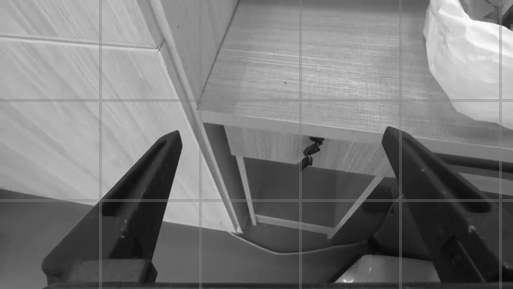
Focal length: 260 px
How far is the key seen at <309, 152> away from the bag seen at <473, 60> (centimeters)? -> 20.8
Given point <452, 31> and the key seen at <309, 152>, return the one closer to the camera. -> point <452, 31>
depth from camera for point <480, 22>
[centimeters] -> 25.9
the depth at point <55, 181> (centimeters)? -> 76.6
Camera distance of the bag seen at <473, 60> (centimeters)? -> 27.1
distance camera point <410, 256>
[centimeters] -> 90.1
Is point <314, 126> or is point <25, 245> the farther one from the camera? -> point <25, 245>
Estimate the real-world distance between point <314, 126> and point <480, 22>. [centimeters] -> 19.1
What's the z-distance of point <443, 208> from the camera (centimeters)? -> 8.7
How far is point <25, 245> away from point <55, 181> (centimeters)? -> 47.3
